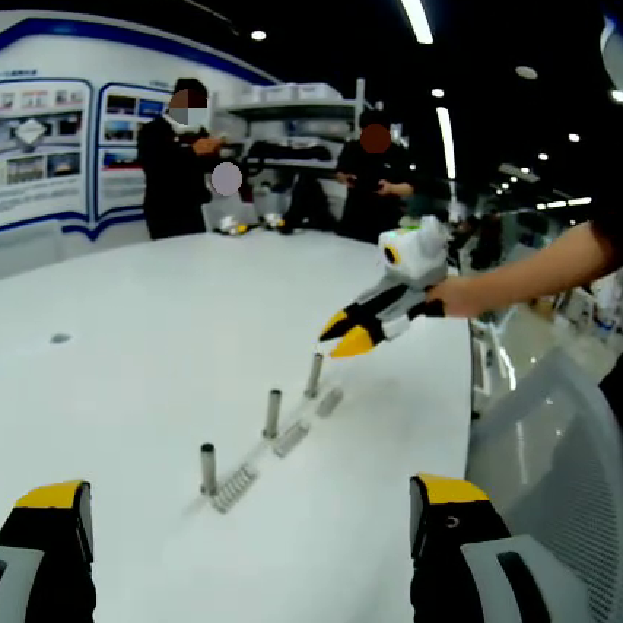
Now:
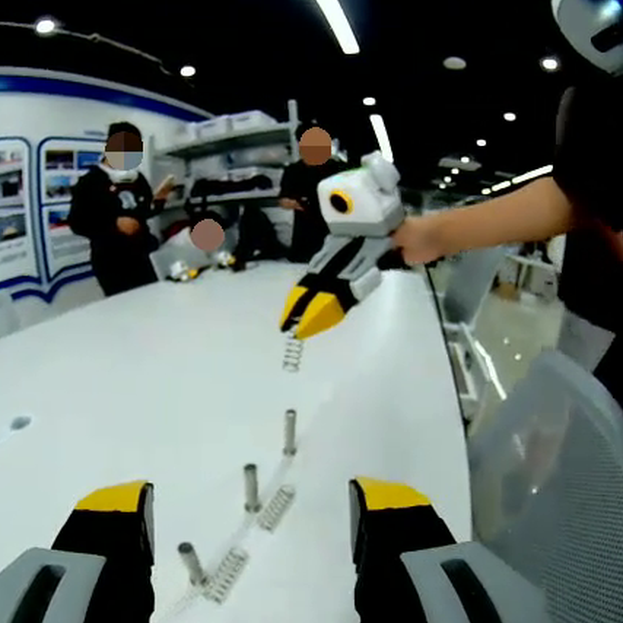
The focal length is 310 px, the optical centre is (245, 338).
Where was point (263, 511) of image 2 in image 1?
[277, 439]
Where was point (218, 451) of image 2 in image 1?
[245, 383]
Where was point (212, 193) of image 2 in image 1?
[269, 156]
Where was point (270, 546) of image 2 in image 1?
[279, 471]
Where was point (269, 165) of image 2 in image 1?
[330, 138]
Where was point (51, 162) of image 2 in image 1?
[112, 107]
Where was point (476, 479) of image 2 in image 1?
[474, 460]
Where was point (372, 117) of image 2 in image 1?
[439, 109]
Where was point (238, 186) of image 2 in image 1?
[297, 153]
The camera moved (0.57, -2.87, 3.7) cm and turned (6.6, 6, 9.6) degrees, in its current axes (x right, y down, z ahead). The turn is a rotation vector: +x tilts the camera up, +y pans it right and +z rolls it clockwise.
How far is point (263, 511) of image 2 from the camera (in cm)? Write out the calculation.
In image 1: (277, 439)
Lens distortion: too large to triangulate
Estimated depth ≈ 26.3 cm
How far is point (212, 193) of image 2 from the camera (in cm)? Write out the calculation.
In image 1: (269, 156)
Lens distortion: too large to triangulate
Estimated depth ≈ 242.3 cm
